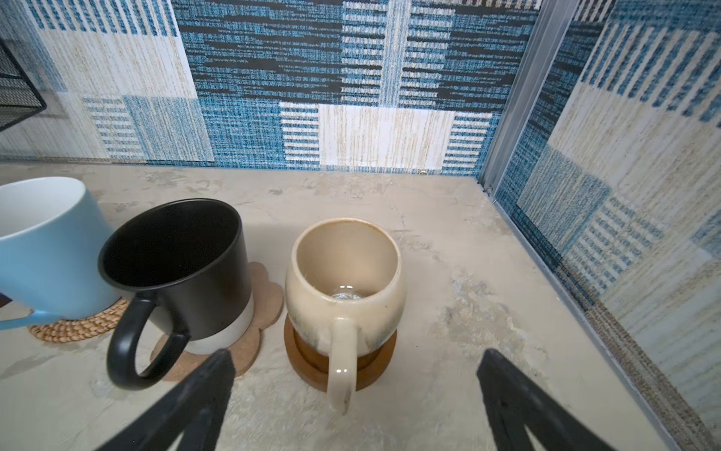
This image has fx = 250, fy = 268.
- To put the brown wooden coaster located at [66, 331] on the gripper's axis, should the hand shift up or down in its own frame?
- down
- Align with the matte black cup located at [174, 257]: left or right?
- left
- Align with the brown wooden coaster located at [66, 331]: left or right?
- left
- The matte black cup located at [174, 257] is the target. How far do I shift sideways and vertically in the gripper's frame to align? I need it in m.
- 0.161 m left, then 0.042 m down
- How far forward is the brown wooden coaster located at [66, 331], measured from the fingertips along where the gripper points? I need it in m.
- approximately 0.109 m
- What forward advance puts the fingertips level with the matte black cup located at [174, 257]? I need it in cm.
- approximately 13.0 cm
